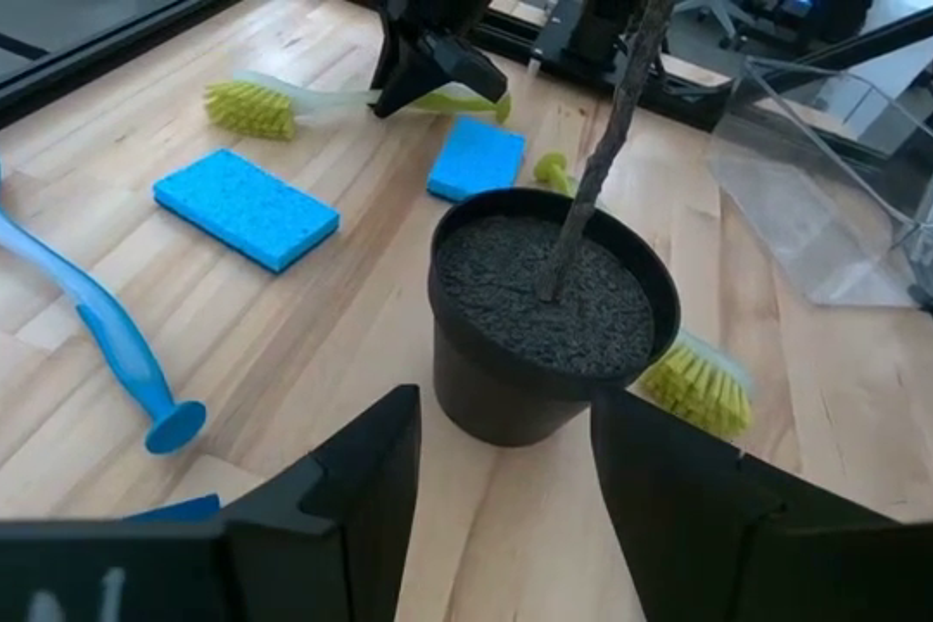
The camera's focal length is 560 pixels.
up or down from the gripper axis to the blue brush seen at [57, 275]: down
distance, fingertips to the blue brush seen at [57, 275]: 290 millimeters
